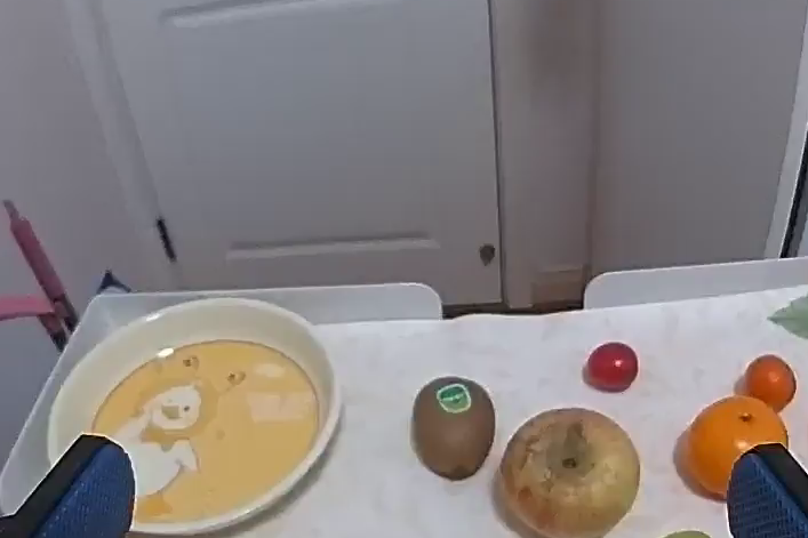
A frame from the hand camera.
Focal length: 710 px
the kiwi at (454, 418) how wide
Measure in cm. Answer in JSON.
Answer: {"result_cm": 4.7}
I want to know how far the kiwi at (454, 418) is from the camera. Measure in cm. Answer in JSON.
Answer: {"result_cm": 39.1}
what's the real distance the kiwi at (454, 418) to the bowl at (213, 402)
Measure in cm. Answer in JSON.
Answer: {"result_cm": 17.0}
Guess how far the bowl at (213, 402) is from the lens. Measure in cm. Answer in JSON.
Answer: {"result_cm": 44.8}
